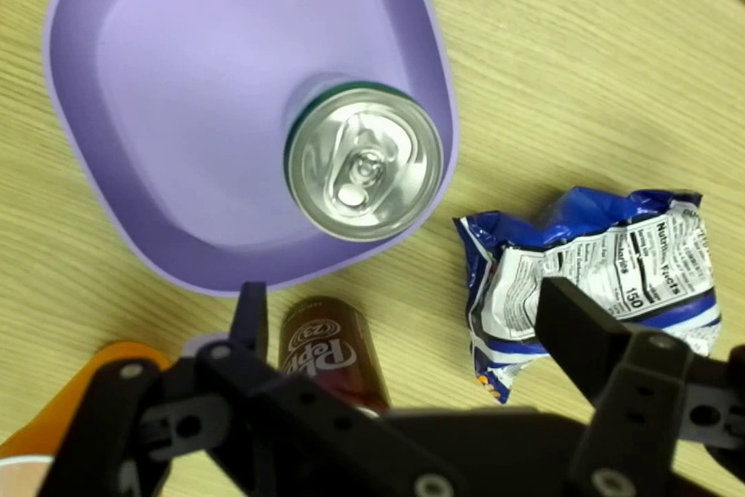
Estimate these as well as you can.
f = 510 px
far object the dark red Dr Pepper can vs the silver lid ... The dark red Dr Pepper can
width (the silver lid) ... 5.3 centimetres
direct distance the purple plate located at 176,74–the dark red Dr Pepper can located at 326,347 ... 15.9 centimetres
